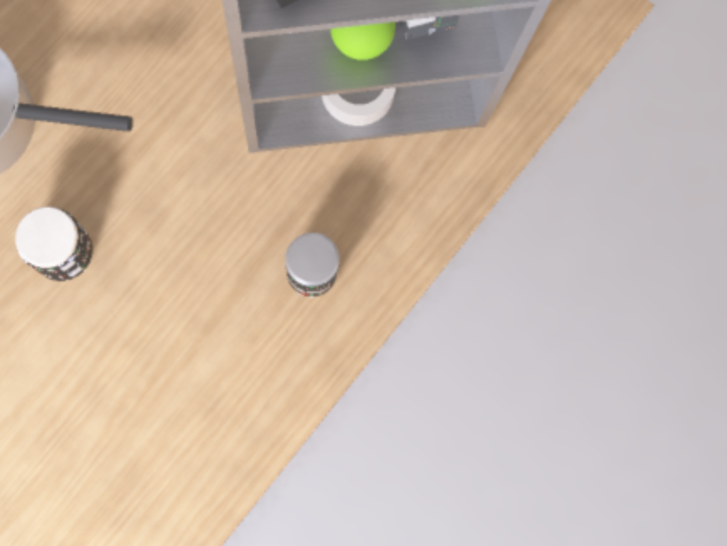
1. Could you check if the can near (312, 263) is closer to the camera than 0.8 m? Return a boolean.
False
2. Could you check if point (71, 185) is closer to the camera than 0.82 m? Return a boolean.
False
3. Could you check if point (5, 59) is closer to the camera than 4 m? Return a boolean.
True
